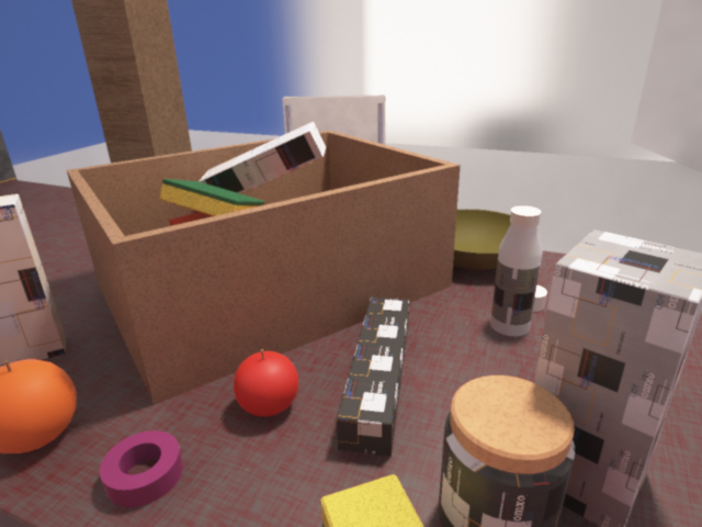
Prompt: 0.62 m: is the spot at (595, 397) farther than that from the camera? (Y/N)
Response: N

Prompt: Verify: the box at (374, 380) has smaller depth from the camera than the jar at (505, 456). (Y/N)
Response: N

Prompt: Need to know the nearer one: the sponge at (205, 198) or the spot at (32, 423). Tell me briefly.
Response: The spot at (32, 423) is nearer.

Prompt: Is the spot at (237, 497) nearer the camera than the spot at (154, 384) is? (Y/N)
Response: Y

